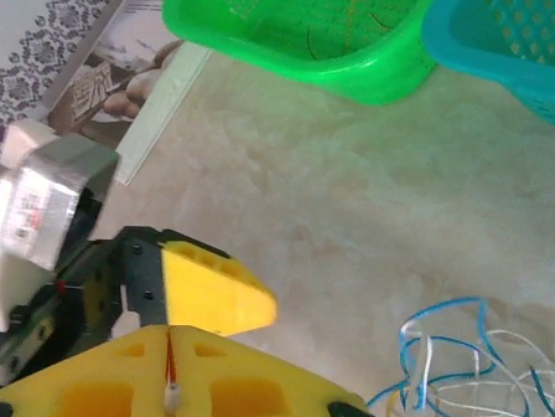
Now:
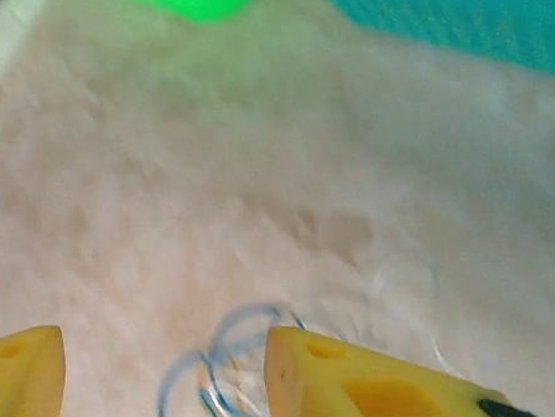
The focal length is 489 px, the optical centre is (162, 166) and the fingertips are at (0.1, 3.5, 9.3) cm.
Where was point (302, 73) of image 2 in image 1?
[481, 161]
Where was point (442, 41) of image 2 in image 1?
out of view
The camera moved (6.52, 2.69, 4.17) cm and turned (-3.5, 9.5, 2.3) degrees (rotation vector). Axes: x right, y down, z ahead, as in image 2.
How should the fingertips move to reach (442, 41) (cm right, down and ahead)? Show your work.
Match in image 1: out of view, so can't triangulate
Estimated depth ≈ 24.7 cm
Right of the camera ≈ 14.3 cm
Down from the camera ≈ -6.4 cm
From the fingertips = (right, down, depth) - fingertips = (14.3, -6.4, 24.7) - (0.1, 3.5, 9.3) = (14.2, -9.9, 15.4) cm
Between the fingers? no
